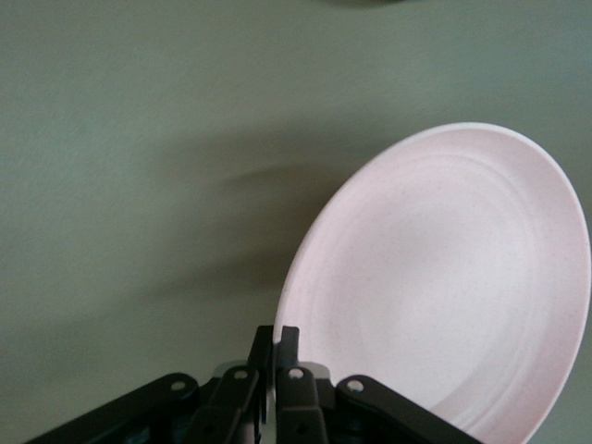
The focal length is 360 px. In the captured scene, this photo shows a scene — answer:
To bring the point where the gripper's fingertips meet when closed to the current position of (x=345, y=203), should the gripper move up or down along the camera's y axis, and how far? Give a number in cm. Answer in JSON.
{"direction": "up", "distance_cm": 7.2}

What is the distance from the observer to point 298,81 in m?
0.232

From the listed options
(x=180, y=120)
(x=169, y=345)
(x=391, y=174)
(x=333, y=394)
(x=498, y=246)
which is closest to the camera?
(x=333, y=394)

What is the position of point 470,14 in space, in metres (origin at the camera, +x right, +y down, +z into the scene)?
(0.122, -0.150, 0.252)

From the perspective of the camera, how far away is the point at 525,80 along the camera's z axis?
274mm

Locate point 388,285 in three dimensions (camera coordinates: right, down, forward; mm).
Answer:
(44, 30, 179)

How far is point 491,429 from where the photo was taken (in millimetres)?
196

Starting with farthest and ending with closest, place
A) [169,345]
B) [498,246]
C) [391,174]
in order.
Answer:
[169,345] > [498,246] > [391,174]

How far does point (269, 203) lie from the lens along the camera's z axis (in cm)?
24.2

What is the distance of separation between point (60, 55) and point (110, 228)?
0.100 meters

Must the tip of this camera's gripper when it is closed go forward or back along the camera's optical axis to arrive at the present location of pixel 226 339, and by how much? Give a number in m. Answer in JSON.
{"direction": "forward", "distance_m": 0.088}

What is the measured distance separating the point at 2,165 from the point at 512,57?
0.347 metres

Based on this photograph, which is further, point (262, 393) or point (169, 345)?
point (169, 345)

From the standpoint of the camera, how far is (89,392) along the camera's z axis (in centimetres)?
23.7

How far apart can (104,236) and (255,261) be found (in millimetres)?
96

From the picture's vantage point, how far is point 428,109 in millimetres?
258

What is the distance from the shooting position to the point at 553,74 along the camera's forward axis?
279mm

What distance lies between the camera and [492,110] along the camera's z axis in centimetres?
27.2

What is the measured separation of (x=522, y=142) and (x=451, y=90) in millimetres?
119

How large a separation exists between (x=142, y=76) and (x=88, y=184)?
72 mm

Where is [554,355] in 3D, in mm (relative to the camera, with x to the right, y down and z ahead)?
(142, 72, 197)

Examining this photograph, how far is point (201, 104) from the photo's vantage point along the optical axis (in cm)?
22.0

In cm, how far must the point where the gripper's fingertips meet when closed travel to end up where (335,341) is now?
3.0

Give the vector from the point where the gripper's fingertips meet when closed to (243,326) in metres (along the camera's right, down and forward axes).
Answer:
(-0.029, 0.009, 0.090)

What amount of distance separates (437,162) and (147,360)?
220 mm

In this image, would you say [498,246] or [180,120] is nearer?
[498,246]

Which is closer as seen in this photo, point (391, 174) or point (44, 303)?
point (391, 174)
